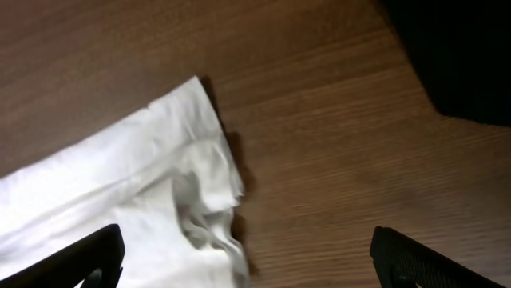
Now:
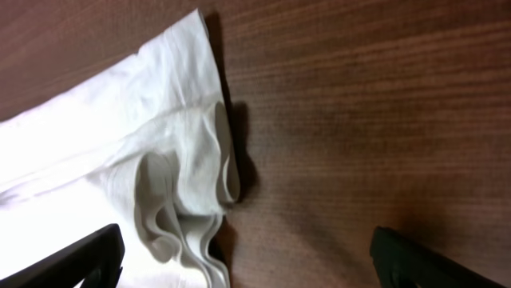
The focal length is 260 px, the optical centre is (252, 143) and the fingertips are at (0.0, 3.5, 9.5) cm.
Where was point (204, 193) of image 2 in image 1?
[222, 193]
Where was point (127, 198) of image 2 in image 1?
[168, 209]
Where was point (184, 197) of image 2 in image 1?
[207, 200]
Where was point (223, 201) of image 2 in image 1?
[236, 196]
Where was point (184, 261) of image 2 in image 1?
[213, 245]
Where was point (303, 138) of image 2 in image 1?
[278, 147]
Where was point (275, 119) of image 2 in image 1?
[258, 139]
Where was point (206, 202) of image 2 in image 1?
[224, 199]
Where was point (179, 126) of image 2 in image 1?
[194, 154]
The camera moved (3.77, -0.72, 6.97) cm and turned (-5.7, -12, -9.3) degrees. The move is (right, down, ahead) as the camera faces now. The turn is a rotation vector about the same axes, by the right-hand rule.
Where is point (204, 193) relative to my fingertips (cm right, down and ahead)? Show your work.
In image 1: (222, 193)
Lens distortion: small
Corrected for the turn = (222, 193) rotated by (5.7, 12, 9.3) degrees = (271, 165)
Parallax in x = 271 − 204 = 67 px
Pixels from centre = 271 − 252 = 19 px
Depth = (focal length × move right − pixels from centre × move ahead) ÷ parallax = (260 × 3.77 − 19 × 6.97) ÷ 67 = (980.2 − 132.43) ÷ 67 = 847.77 ÷ 67 = 12.7 cm
Right of the camera = (x − centre x) × depth ÷ focal length = (204 − 252) × 12.7 ÷ 260 = -2.3 cm
Down from the camera = (y − centre y) × depth ÷ focal length = (193 − 143) × 12.7 ÷ 260 = 2.4 cm
From the fingertips = (right, down, depth) − fingertips = (-2.3, 2.4, 12.7) − (0.0, 3.5, 9.5) = (-2.3, -1.1, 3.2) cm
If I closed now, would that point be between the fingertips? no
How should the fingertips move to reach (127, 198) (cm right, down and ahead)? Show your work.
In image 1: (168, 209)
Lens distortion: small
Corrected for the turn = (168, 209) rotated by (5.7, 12, 9.3) degrees = (219, 171)
Parallax in x = 219 − 127 = 92 px
Pixels from centre = 219 − 252 = -33 px
Depth = (focal length × move right − pixels from centre × move ahead) ÷ parallax = (260 × 3.77 − (-33) × 6.97) ÷ 92 = (980.2 − (-230.01)) ÷ 92 = 1210.21 ÷ 92 = 13.2 cm
Right of the camera = (x − centre x) × depth ÷ focal length = (127 − 252) × 13.2 ÷ 260 = -6.3 cm
Down from the camera = (y − centre y) × depth ÷ focal length = (198 − 143) × 13.2 ÷ 260 = 2.8 cm
From the fingertips = (right, down, depth) − fingertips = (-6.3, 2.8, 13.2) − (0.0, 3.5, 9.5) = (-6.3, -0.7, 3.7) cm
If I closed now, would that point be between the fingertips? no
